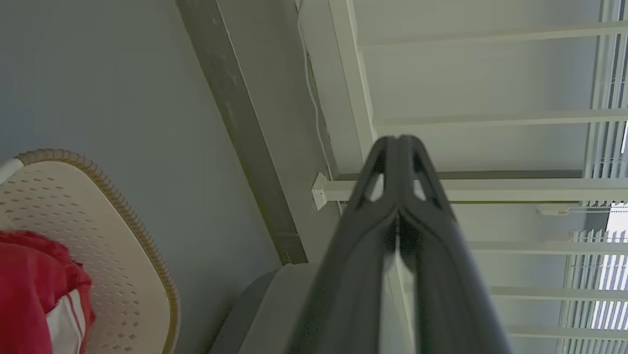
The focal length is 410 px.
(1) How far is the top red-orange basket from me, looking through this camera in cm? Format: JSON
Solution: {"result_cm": null}
